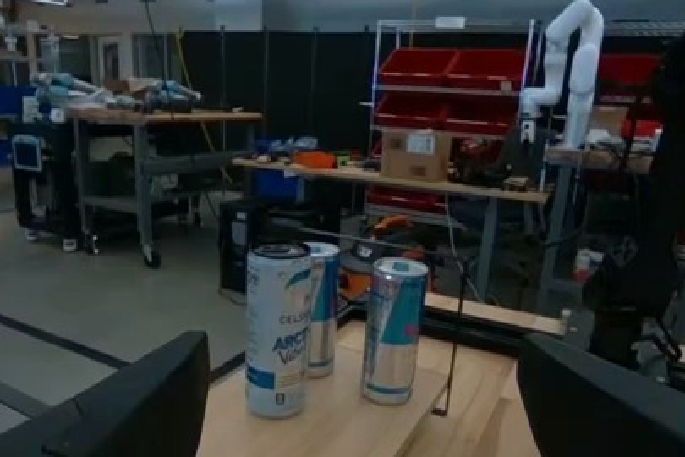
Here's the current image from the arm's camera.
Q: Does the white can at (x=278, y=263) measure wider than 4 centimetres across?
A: yes
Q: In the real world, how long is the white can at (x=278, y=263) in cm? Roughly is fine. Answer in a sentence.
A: Physically, the white can at (x=278, y=263) is about 16 centimetres in length.
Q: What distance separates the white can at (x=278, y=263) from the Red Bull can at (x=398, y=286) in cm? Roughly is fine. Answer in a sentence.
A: The direct distance between the white can at (x=278, y=263) and the Red Bull can at (x=398, y=286) works out to 12 centimetres.
